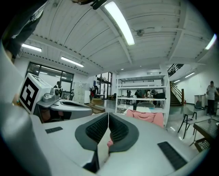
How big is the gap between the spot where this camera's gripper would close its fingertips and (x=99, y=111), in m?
3.099

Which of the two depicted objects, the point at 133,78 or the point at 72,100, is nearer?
the point at 133,78

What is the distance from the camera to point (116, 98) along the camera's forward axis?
2116mm

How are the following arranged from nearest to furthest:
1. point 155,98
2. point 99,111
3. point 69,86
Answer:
point 155,98, point 99,111, point 69,86

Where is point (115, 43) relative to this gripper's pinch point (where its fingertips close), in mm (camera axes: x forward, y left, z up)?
(1438, -233, 1641)

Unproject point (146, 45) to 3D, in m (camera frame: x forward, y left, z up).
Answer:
(1.356, -1.353, 1.556)

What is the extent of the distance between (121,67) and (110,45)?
5.003 feet

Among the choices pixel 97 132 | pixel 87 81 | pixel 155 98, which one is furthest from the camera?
pixel 87 81

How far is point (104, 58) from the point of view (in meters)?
2.517

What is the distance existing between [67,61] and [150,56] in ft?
15.701

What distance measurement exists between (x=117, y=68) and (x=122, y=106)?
7.250ft

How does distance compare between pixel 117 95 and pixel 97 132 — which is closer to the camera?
pixel 97 132

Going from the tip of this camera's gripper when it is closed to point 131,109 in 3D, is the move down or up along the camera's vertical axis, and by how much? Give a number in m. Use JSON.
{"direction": "down", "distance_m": 0.560}

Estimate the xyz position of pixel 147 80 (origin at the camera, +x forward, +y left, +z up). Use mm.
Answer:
(2102, -1779, 322)

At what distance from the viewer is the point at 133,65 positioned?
255.3 centimetres

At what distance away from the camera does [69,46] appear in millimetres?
1521

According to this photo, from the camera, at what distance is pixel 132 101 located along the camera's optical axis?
14.309ft

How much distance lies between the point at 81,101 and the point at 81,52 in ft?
10.859

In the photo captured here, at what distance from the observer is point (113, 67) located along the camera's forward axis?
3229mm

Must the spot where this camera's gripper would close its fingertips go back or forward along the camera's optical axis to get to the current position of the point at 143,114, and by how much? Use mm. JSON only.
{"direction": "forward", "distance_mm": 653}

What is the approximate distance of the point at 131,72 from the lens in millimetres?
4826

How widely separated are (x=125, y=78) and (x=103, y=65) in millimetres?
1813

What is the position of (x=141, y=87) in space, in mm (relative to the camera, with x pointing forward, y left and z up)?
(1692, -1173, 1)

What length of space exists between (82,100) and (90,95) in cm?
79.3

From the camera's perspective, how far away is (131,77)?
2.032 m

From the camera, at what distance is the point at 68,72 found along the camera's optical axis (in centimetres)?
350.5

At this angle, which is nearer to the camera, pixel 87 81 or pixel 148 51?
pixel 148 51
